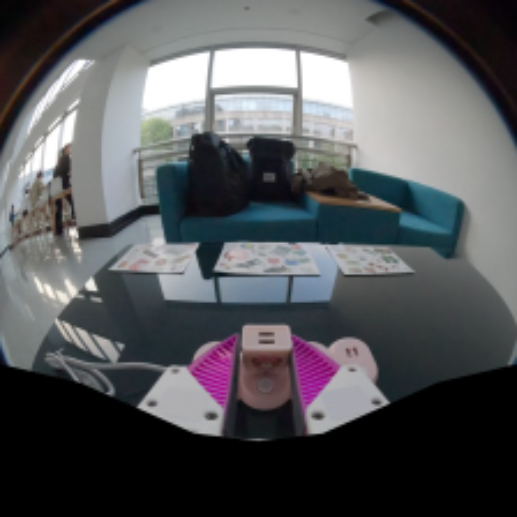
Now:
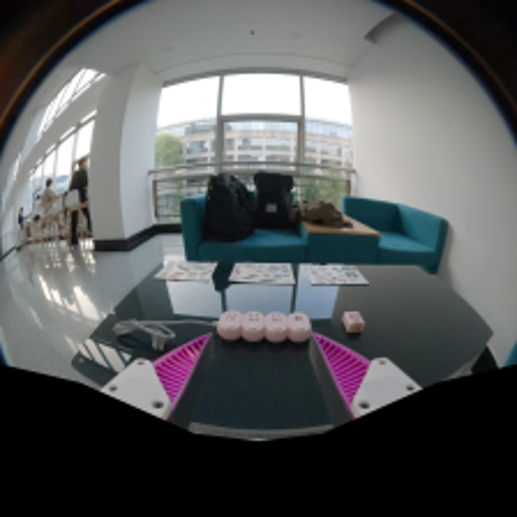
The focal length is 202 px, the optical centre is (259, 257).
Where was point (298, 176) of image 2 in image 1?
[296, 149]
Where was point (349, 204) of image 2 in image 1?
[358, 177]
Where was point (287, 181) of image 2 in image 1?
[287, 147]
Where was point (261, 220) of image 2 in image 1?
[258, 191]
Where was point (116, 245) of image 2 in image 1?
[99, 231]
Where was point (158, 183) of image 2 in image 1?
[143, 162]
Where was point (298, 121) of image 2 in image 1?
[295, 93]
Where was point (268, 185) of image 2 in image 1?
[265, 151]
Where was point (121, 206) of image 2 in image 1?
[103, 188]
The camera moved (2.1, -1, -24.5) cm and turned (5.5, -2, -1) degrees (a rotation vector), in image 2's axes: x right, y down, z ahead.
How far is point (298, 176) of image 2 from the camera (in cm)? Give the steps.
In image 1: (296, 149)
Lens distortion: too large to triangulate
Depth ≈ 294.2 cm
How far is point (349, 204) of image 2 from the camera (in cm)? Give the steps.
In image 1: (358, 177)
Lens distortion: too large to triangulate
Depth ≈ 162.4 cm
